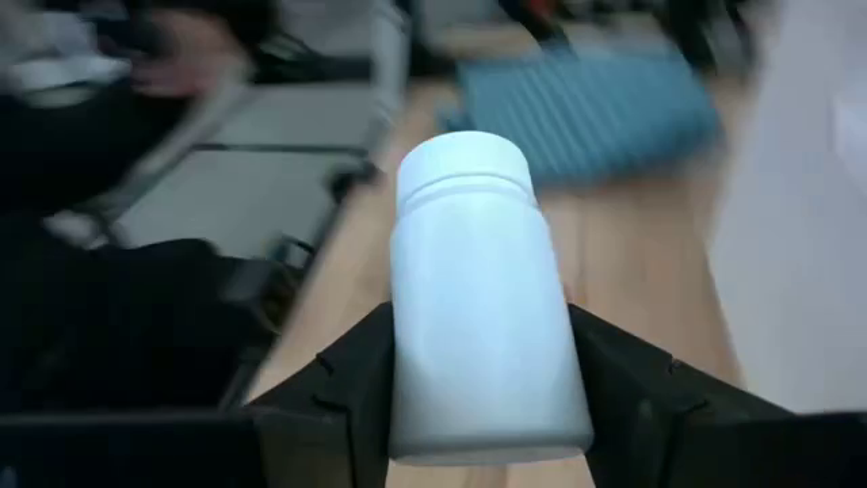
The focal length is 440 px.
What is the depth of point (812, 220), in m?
0.20
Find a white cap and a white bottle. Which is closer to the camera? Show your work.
White cap: pixel (470, 153), depth ≈ 10.4 cm
White bottle: pixel (489, 405), depth ≈ 7.5 cm
Compare the depths: 7.5 < 10.4
Answer: white bottle
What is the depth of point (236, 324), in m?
0.33
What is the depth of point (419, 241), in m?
0.10
